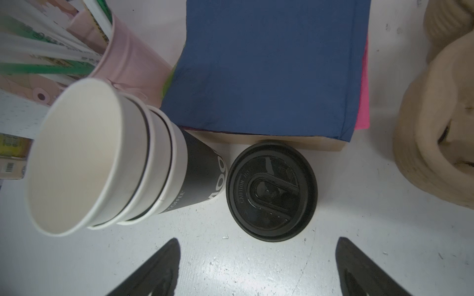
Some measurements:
For the hand to aim right at the navy-blue napkin at [269, 64], up or down according to its camera?
For the jaws to point directly at the navy-blue napkin at [269, 64], the camera frame direction is up.
How far would the fingers have to move in a straight line to touch the black plastic lid at [272, 191]?
The straight-line distance between the gripper tips and the black plastic lid at [272, 191] is 0.064 m.
how about the pink napkin at [364, 102], up or down from the gripper axis in the gripper cam?
In my own camera frame, to point at the pink napkin at [364, 102] I have to go up.
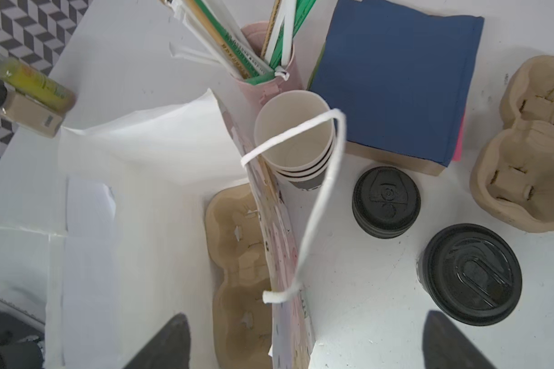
How far would the fingers have to move in a straight line to touch the pulp carrier at [238, 274]?
The straight-line distance between the gripper tips and the pulp carrier at [238, 274] is 0.323 m.
how about the straw cup at [267, 35], up or down from the gripper axis in the gripper cam?
In my own camera frame, to point at the straw cup at [267, 35] I have to go up.
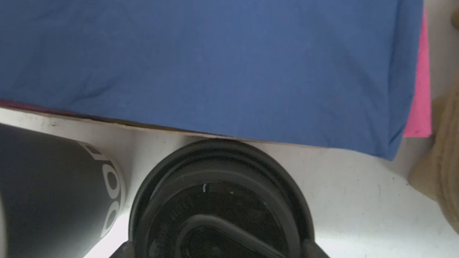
How far would the fingers have to move in a straight line to touch the navy-blue napkin at [183, 33]?
The straight-line distance between the gripper tips and the navy-blue napkin at [183, 33] is 0.094 m.
how about the pink napkin at [422, 82], up or down from the gripper axis in the gripper cam?
In my own camera frame, to point at the pink napkin at [422, 82] I have to go up.
